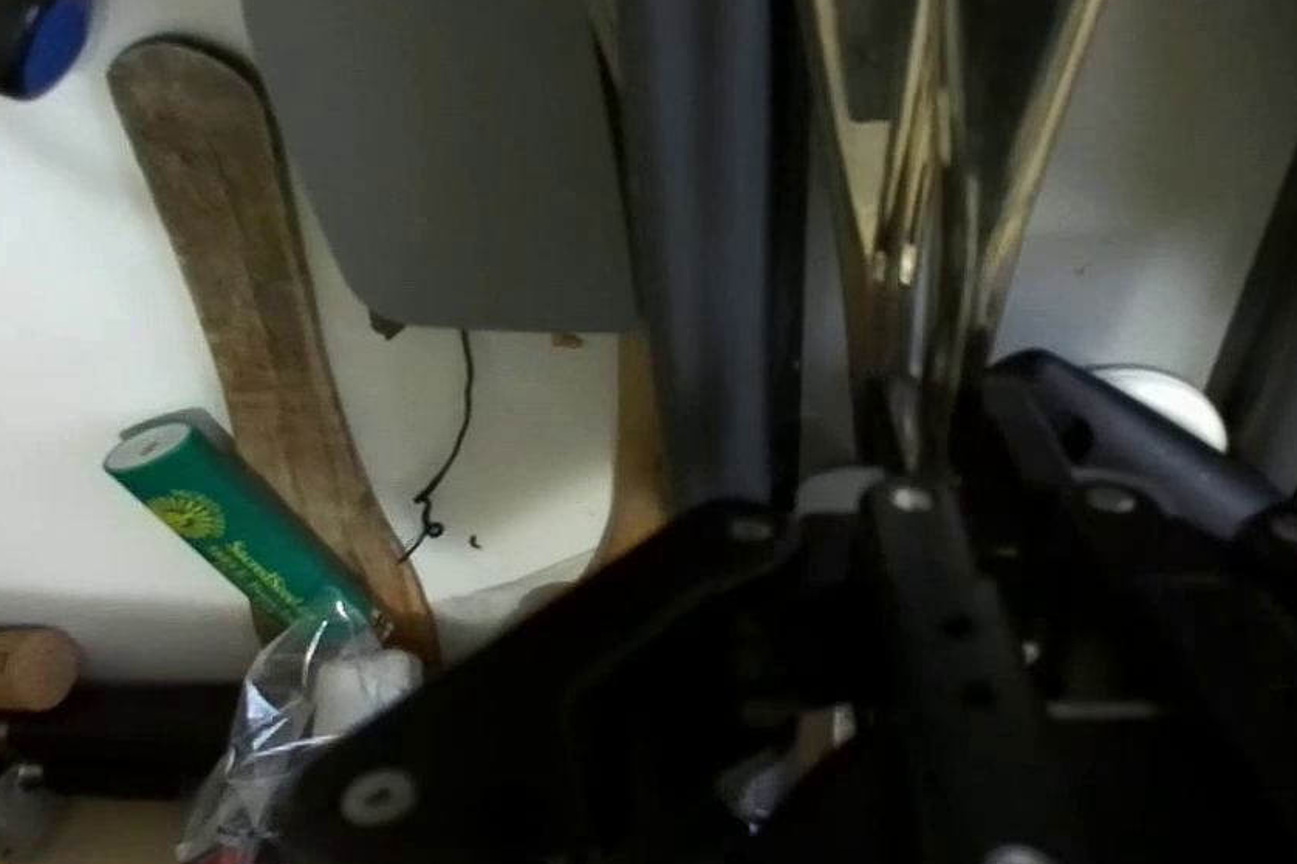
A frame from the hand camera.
gripper opening for the green tube near 184,477 (cm)	2
the green tube near 184,477 end-to-end length (cm)	6
the green tube near 184,477 range from camera (cm)	25
